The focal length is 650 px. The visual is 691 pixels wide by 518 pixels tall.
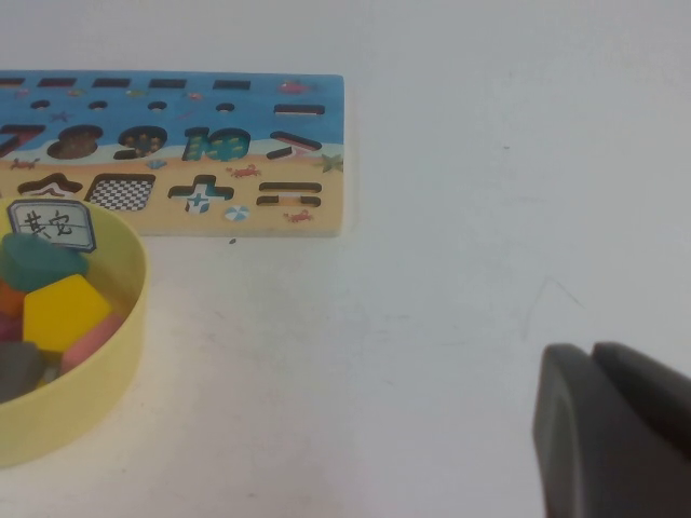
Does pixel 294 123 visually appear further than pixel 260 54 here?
No

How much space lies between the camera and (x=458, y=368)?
28.6cm

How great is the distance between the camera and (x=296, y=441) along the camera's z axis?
0.261 m

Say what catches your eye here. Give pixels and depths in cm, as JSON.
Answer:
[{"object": "yellow bowl", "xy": [109, 368], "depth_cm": 26.0}]

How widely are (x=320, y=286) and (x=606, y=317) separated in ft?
0.450

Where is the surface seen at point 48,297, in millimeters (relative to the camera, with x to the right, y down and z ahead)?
(-128, 14, 292)

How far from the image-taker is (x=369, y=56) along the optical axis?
51.4 centimetres

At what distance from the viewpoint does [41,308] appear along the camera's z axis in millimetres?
288

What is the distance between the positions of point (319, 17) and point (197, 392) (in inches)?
15.32

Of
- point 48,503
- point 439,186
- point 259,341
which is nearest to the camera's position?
point 48,503

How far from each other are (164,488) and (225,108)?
283mm

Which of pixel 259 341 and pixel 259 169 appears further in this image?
pixel 259 169

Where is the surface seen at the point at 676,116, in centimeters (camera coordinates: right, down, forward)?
(22.7, -10.1, 44.1)

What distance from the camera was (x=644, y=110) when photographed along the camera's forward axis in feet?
1.468

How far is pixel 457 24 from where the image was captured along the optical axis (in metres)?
0.552

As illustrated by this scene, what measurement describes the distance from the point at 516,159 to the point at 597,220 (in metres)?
0.072

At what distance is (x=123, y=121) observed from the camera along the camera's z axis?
44.4 cm

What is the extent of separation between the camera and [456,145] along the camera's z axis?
1.398 ft
